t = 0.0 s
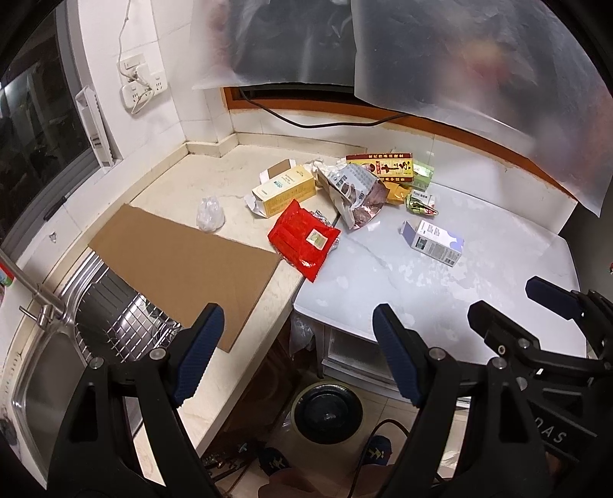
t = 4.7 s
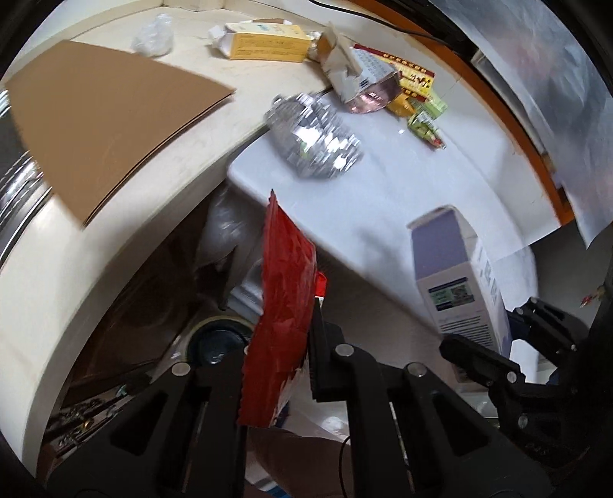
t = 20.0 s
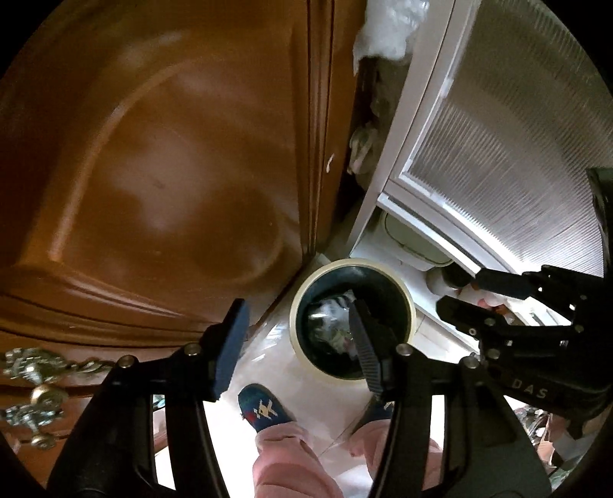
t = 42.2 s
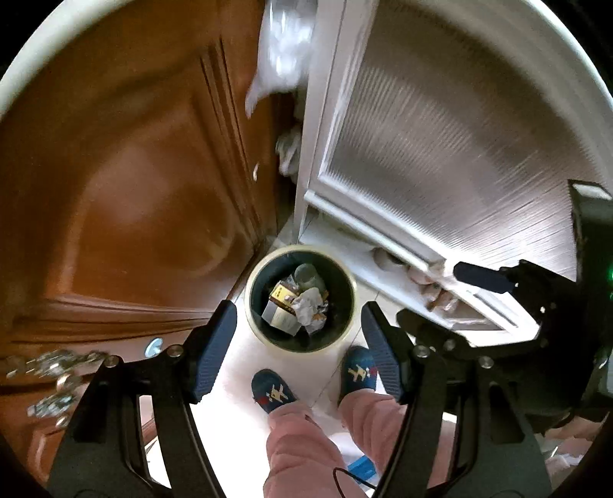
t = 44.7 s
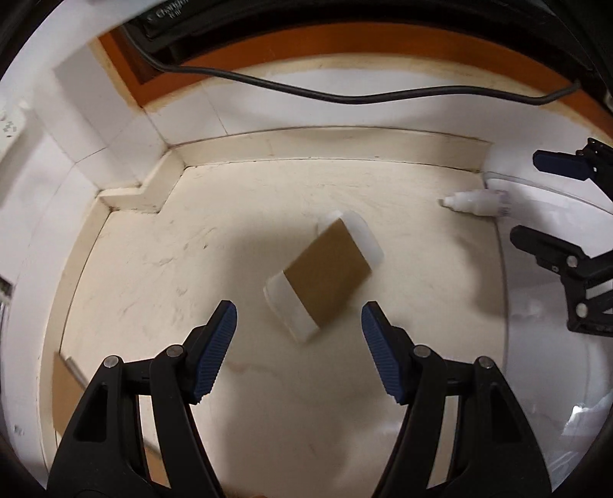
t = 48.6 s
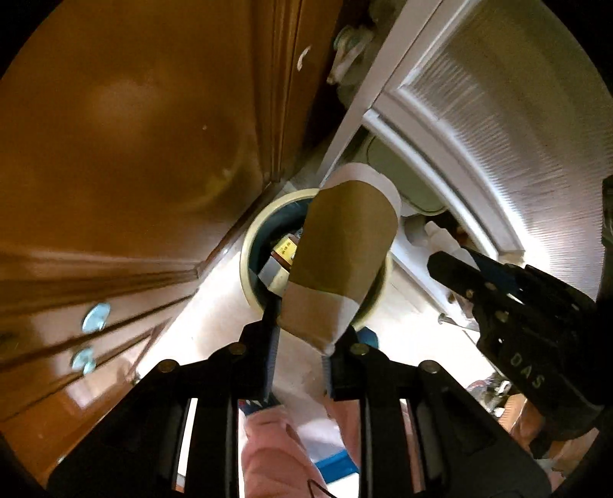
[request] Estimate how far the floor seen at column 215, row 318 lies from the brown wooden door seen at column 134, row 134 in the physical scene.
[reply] 23.1 inches
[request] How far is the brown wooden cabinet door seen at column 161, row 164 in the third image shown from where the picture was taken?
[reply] 4.1 inches
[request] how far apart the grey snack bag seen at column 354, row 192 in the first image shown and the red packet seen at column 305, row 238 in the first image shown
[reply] 6.0 inches
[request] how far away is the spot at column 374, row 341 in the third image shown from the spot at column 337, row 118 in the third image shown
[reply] 8.6 inches
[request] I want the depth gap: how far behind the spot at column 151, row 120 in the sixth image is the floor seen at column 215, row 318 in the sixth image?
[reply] 19.4 inches
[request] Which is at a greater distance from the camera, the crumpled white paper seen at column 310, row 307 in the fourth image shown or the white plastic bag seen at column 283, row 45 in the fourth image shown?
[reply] The crumpled white paper
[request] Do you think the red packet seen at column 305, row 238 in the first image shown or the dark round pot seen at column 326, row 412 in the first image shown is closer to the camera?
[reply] The red packet
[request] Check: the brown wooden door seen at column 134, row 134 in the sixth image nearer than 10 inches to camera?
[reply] Yes
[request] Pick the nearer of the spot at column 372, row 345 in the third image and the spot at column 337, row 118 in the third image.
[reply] The spot at column 372, row 345 in the third image
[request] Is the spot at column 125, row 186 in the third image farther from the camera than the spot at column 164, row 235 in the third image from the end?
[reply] No
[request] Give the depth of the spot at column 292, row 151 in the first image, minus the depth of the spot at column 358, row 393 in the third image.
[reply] 4.9 inches
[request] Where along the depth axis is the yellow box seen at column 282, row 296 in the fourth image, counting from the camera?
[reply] 25.0 inches
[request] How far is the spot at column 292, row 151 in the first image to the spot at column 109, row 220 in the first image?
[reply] 23.2 inches
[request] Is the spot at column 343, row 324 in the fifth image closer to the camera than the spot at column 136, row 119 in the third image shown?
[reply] No
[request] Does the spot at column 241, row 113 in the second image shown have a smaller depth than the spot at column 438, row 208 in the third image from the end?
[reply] Yes
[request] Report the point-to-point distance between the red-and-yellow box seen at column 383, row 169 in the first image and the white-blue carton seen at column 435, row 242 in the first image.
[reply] 8.2 inches
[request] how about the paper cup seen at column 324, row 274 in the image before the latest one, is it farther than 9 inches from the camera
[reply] No
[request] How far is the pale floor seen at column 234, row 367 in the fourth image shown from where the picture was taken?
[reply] 26.9 inches
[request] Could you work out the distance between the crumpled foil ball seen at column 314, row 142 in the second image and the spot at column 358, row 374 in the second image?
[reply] 6.9 inches
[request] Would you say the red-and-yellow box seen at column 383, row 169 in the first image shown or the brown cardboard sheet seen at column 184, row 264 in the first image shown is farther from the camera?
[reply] The red-and-yellow box
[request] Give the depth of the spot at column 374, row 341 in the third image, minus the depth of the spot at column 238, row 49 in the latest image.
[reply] -1.2 inches
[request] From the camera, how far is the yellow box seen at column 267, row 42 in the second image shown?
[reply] 9.0 inches
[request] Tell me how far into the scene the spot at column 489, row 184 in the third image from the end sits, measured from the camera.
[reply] 7.0 inches
